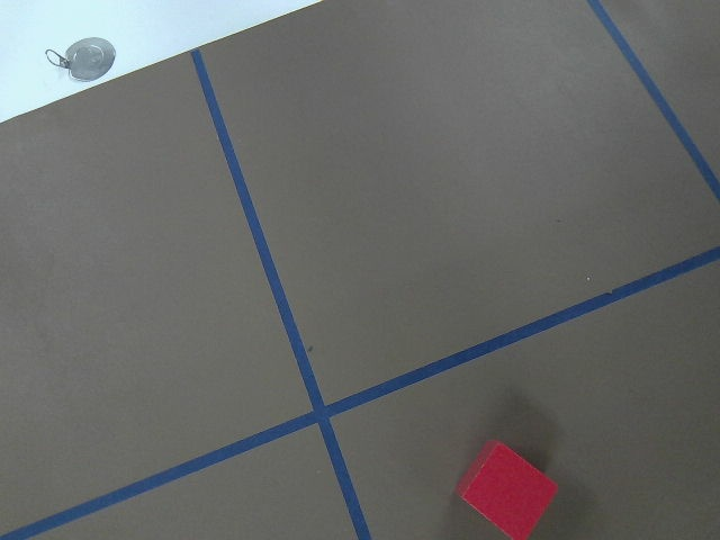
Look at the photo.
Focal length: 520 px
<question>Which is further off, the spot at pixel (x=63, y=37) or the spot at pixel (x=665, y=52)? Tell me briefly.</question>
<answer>The spot at pixel (x=63, y=37) is further.</answer>
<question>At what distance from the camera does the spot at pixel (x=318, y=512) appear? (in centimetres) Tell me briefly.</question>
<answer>The depth is 42.1 centimetres.</answer>
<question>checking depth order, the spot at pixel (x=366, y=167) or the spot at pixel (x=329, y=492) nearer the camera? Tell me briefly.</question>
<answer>The spot at pixel (x=329, y=492) is closest.</answer>
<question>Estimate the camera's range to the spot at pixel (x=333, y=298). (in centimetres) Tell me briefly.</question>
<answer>It's roughly 46.9 centimetres from the lens.</answer>
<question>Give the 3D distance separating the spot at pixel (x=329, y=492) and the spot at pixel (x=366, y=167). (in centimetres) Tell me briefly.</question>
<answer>I get 29.2 centimetres.</answer>
